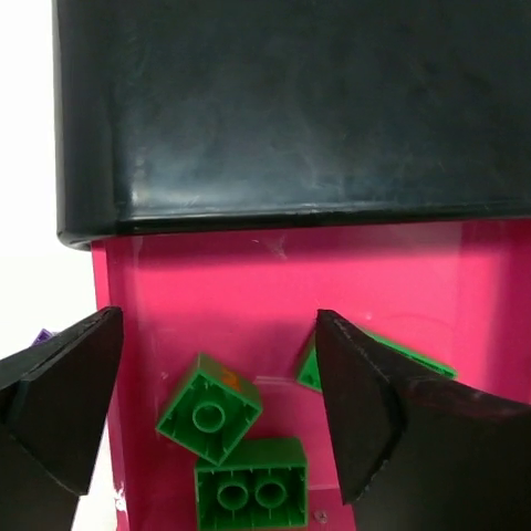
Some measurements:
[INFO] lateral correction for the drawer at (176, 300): left
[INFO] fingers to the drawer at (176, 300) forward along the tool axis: 2.6 cm
